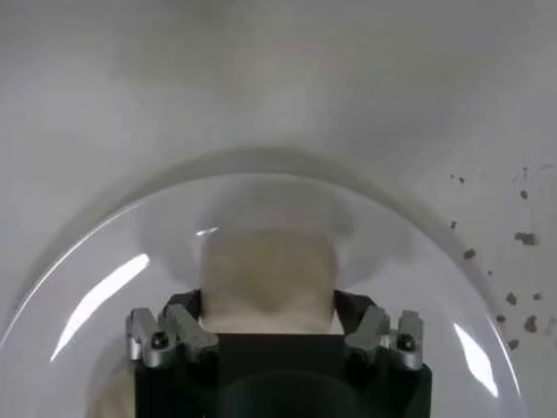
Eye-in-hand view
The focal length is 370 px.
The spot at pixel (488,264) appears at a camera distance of 257 mm.
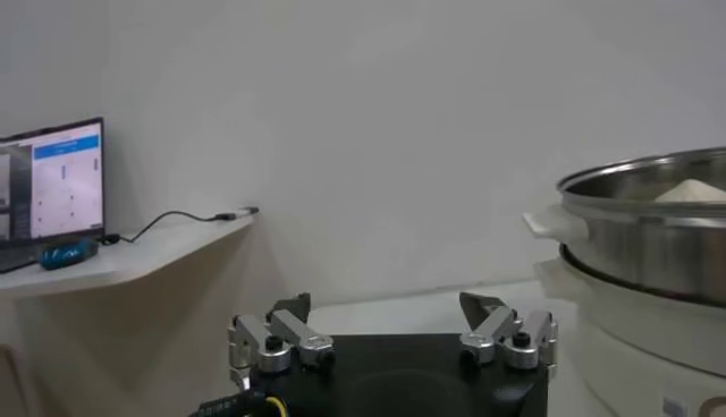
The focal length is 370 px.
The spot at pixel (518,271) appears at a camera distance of 702 mm.
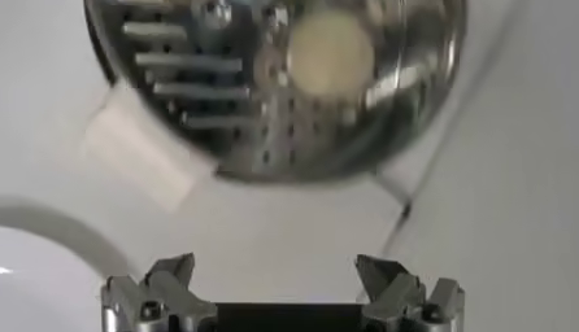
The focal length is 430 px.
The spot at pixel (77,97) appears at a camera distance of 432 mm.
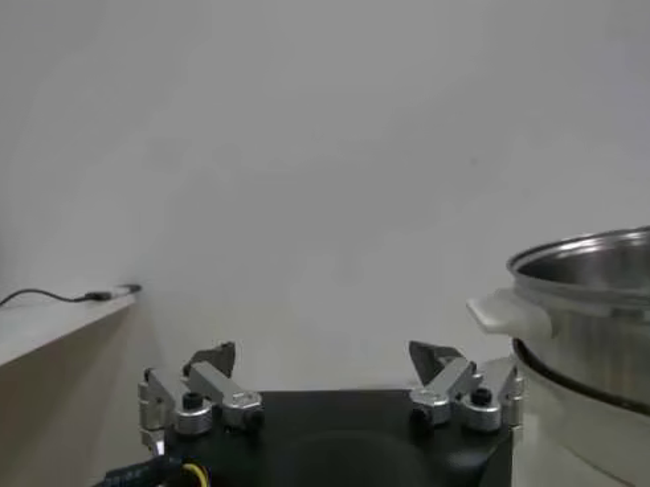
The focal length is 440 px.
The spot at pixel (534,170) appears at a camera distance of 649 mm.
